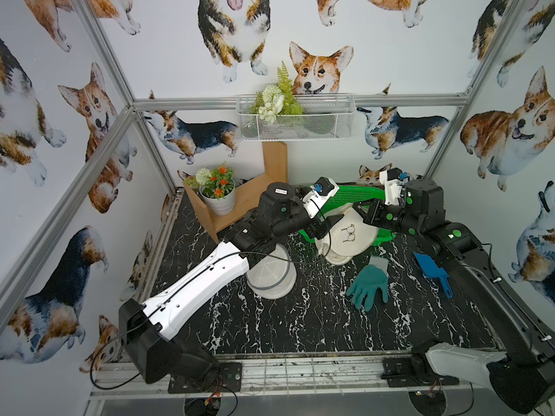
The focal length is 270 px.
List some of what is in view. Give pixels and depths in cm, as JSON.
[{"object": "white plant pot", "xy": [224, 206], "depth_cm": 99.1}, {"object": "artificial flower plant in pot", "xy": [217, 186], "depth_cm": 94.2}, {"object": "artificial fern and white flowers", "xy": [274, 100], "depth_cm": 80.3}, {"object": "teal rubber glove", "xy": [373, 277], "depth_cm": 95.2}]
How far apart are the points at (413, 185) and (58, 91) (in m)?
0.86
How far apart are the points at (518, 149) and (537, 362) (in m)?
0.65
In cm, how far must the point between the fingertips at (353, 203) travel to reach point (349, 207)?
2.0
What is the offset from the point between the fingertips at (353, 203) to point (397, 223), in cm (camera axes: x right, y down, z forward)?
7.0, 4.8, -11.9
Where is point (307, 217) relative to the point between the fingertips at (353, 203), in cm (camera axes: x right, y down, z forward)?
-13.4, 3.3, -12.0
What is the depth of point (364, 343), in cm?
81.4
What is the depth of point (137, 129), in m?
0.98
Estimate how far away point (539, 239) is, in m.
0.72
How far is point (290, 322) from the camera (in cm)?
85.6
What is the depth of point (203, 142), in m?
1.09
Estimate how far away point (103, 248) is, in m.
0.79
